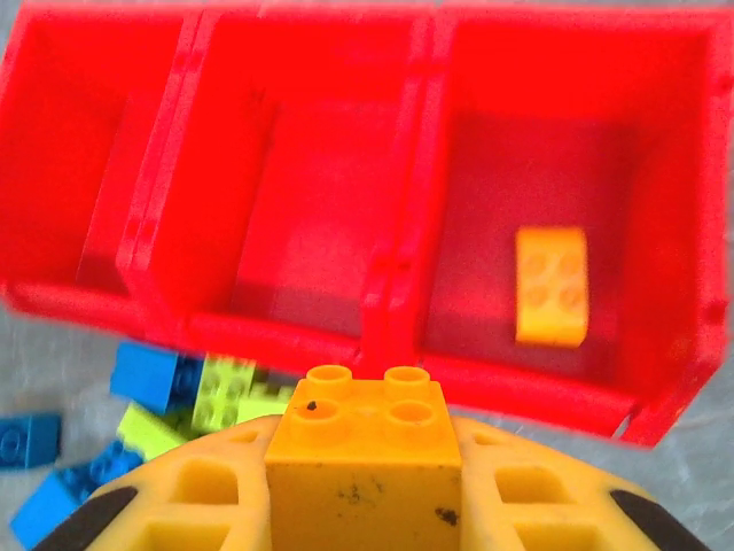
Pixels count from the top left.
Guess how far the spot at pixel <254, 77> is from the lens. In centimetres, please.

26.5 cm

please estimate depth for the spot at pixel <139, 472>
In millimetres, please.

67 mm

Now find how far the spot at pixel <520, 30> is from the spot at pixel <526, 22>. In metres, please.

0.005 m

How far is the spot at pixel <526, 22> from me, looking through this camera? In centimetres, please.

19.2 cm

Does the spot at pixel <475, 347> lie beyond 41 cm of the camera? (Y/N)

N

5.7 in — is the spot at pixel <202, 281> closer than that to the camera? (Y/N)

N

